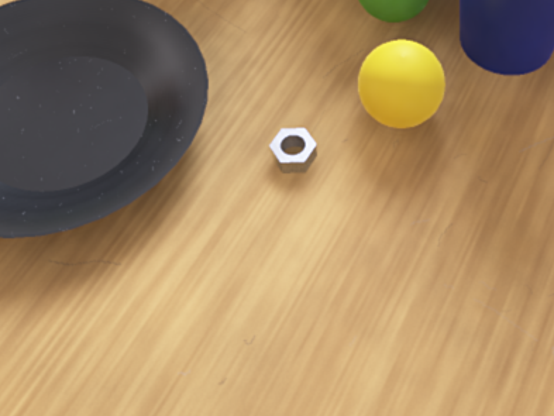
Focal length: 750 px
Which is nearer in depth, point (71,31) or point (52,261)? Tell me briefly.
The nearer one is point (52,261).
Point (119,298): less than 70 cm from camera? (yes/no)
yes
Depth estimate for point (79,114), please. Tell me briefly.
About 38.8 cm from the camera.
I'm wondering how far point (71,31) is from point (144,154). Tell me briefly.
Around 9.3 cm, point to point.
